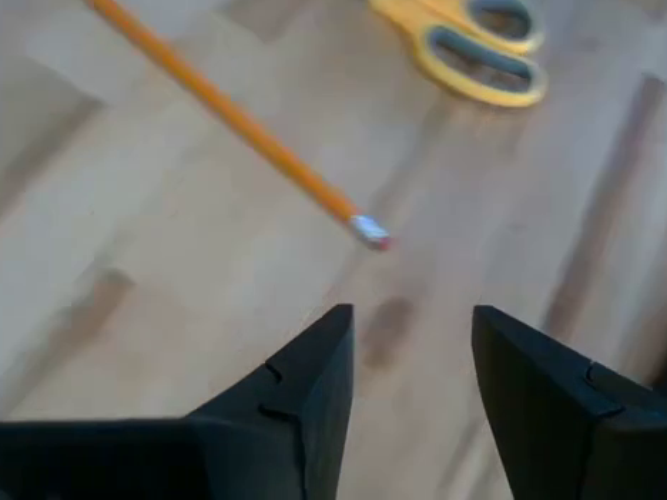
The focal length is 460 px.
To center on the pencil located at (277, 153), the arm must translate left.
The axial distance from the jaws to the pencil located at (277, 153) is 114 mm.
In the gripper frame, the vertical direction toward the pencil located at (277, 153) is up.
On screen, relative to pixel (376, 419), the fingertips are higher.
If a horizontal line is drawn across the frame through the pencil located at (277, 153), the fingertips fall below it.
